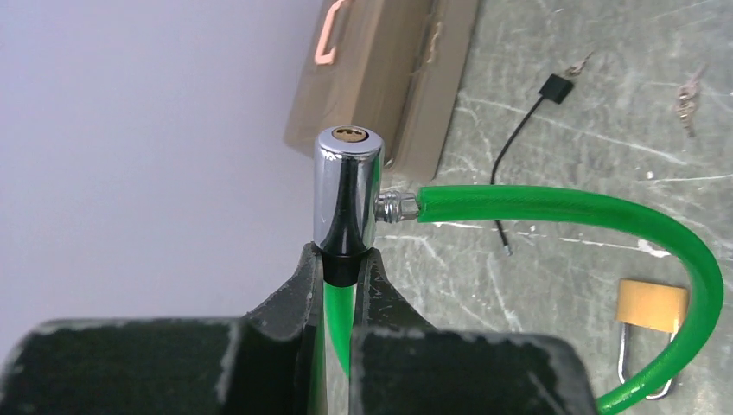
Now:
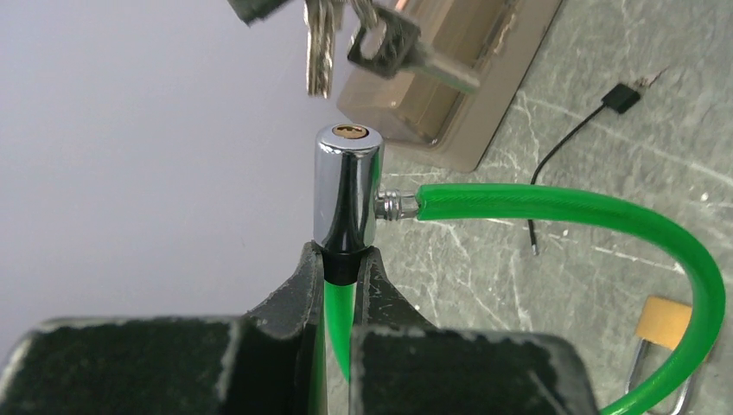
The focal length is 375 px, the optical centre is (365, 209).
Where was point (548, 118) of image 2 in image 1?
[493, 116]
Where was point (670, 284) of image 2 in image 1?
[637, 263]
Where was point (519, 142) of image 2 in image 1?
[471, 143]
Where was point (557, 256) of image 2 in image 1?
[530, 252]
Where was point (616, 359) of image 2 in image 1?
[604, 345]
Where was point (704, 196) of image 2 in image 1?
[650, 174]
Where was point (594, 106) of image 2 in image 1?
[533, 99]
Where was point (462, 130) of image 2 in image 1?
[413, 145]
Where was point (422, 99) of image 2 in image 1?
[368, 124]
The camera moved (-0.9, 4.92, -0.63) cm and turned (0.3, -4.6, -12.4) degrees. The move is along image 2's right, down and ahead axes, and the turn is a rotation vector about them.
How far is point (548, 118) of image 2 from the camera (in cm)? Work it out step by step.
In image 1: (493, 116)
Lens distortion: small
Corrected for the turn = (493, 116) rotated by (-0.3, 4.6, 12.4) degrees = (545, 149)
Shift in y = 149 - 118 = 31 px
Pixels from centre = 149 - 209 = -60 px
Depth = (focal length * move down - pixels from centre * move ahead) / shift = (375 * 4.92 - (-60) * (-0.63)) / 31 = (1845 - 37.8) / 31 = 1807.2 / 31 = 58.3 cm
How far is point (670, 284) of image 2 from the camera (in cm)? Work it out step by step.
In image 1: (637, 263)
Lens distortion: small
Corrected for the turn = (637, 263) rotated by (-0.3, 4.6, 12.4) degrees = (666, 333)
Shift in y = 333 - 284 = 49 px
Pixels from centre = 333 - 209 = 124 px
Depth = (focal length * move down - pixels from centre * move ahead) / shift = (375 * 4.92 - 124 * (-0.63)) / 49 = (1845 - (-78.12)) / 49 = 1923.12 / 49 = 39.2 cm
